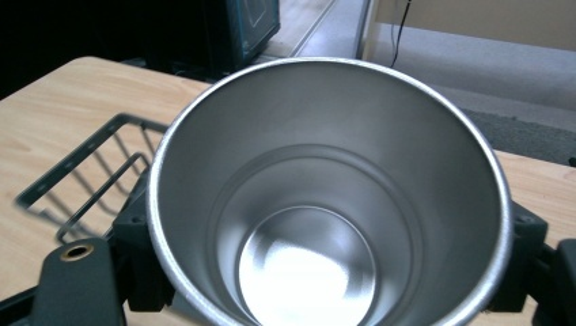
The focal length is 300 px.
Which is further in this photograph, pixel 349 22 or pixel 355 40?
pixel 349 22

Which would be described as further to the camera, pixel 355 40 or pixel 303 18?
pixel 303 18

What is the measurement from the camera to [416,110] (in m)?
0.07

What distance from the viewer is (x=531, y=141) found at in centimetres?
127.8

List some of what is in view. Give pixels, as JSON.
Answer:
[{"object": "shiny steel cup", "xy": [326, 197]}]

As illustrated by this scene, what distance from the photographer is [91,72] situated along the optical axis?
18.06 inches

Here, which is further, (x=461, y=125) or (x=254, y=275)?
(x=254, y=275)

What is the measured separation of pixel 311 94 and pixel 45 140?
1.335ft

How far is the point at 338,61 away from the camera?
0.242ft

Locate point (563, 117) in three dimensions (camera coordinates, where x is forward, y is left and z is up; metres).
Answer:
(1.385, -1.301, 0.213)

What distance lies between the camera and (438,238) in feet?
0.23

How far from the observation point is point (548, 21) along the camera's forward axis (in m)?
1.15

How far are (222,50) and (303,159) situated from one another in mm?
1494

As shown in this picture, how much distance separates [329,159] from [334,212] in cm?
2.1

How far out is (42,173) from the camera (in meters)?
0.32

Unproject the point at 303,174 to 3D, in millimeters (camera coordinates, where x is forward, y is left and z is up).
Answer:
(96, -5, -4)

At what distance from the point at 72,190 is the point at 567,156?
1.66 m

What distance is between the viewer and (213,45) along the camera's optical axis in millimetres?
1434
